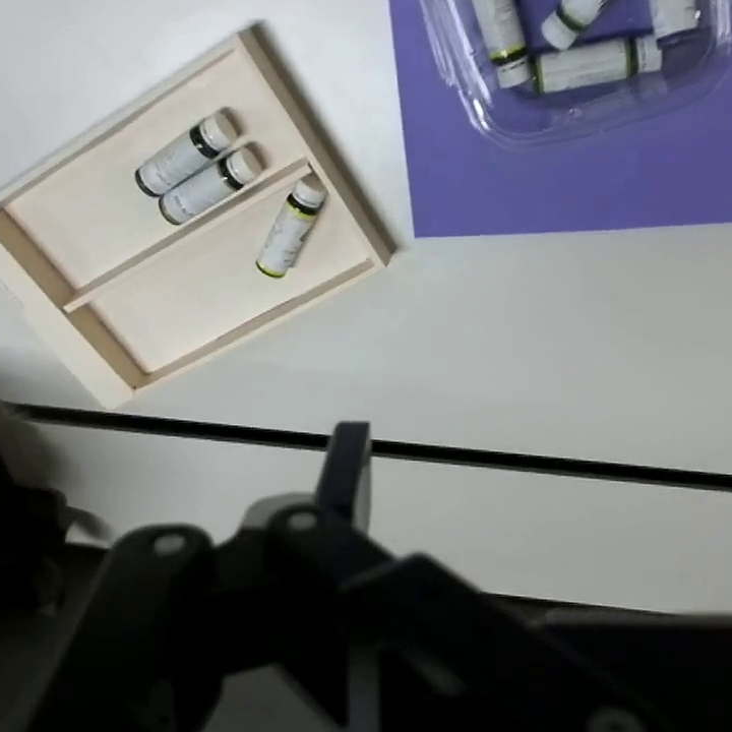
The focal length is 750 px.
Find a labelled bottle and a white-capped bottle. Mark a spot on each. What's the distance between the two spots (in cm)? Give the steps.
Labelled bottle: pixel (239, 169), depth ≈ 51.9 cm
White-capped bottle: pixel (297, 217), depth ≈ 52.8 cm
Difference in the image plane ≈ 5.0 cm
Depth difference = 52.8 − 51.9 = 0.9 cm
Straight-line distance = √(difference in the image plane² + depth difference²) = √(5.0² + 0.9²) = 5.1 cm
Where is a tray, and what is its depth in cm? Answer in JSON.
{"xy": [143, 293], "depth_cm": 59.3}
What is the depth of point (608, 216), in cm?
52.4
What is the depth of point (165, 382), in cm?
62.3
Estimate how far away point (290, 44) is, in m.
0.491
